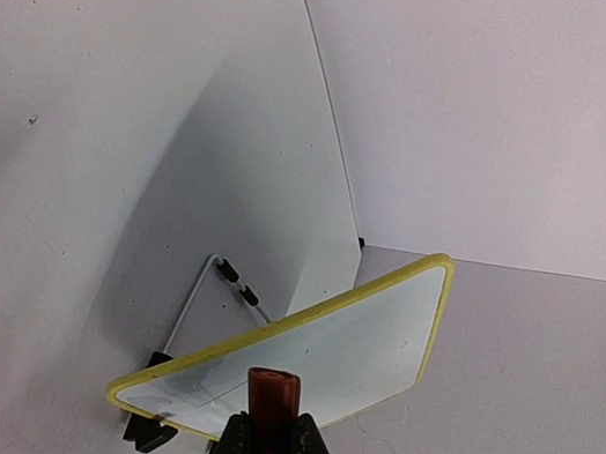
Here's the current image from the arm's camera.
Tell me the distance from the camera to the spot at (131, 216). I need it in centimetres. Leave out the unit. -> 23.2
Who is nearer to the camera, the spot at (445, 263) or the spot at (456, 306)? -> spot at (445, 263)
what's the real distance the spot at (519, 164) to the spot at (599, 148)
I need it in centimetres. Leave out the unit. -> 14.9
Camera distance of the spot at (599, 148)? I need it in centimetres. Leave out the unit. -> 51.4
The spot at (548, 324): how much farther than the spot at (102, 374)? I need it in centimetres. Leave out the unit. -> 56.4
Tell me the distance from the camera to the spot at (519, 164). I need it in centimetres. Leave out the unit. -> 61.5
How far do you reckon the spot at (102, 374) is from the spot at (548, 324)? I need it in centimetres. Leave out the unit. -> 91.1
